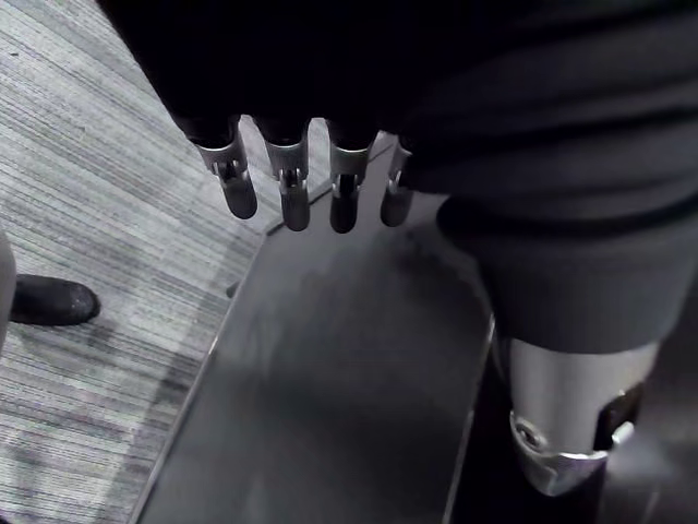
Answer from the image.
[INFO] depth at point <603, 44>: 39 millimetres
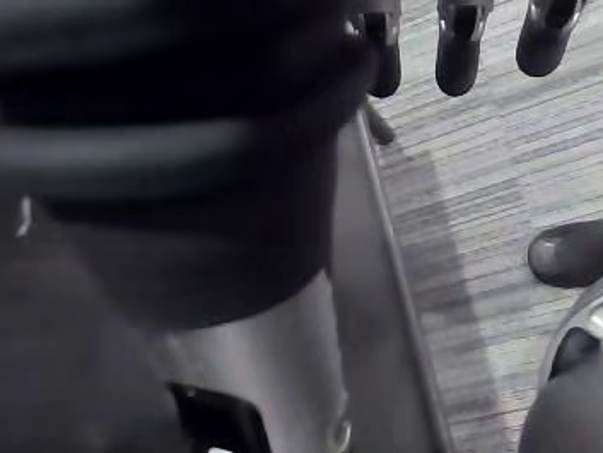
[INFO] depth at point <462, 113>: 611 millimetres
